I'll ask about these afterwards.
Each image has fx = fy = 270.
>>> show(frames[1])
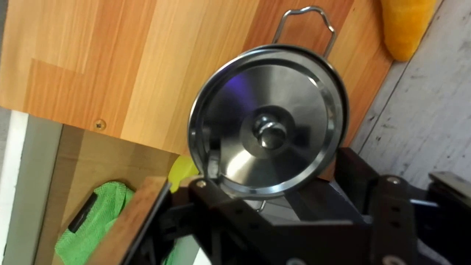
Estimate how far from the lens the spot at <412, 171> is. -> 16cm
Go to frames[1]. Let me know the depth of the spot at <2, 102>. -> 17cm
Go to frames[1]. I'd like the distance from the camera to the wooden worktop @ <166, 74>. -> 18cm
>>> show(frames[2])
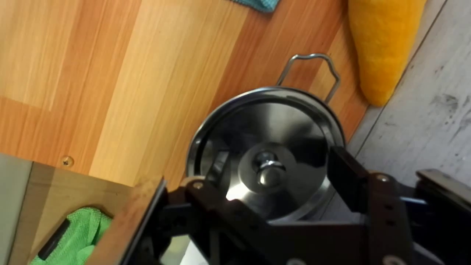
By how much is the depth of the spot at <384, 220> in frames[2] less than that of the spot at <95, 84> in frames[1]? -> 9cm
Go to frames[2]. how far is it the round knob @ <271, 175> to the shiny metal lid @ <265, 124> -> 3cm
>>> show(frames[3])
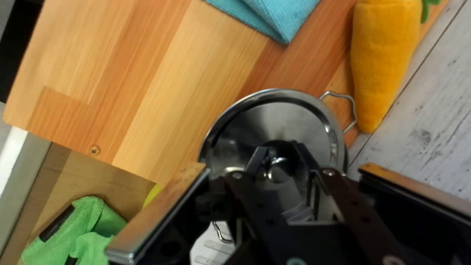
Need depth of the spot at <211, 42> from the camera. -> 19cm
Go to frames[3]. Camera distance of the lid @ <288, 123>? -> 17cm
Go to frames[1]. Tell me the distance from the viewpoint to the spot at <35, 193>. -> 27cm
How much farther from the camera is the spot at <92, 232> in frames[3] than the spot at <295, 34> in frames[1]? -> 11cm
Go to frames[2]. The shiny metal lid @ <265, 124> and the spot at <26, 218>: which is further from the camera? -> the spot at <26, 218>
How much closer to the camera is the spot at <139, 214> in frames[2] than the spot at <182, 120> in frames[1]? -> 10cm
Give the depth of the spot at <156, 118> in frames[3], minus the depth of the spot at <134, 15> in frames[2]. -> 5cm
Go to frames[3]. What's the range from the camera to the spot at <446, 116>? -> 17cm
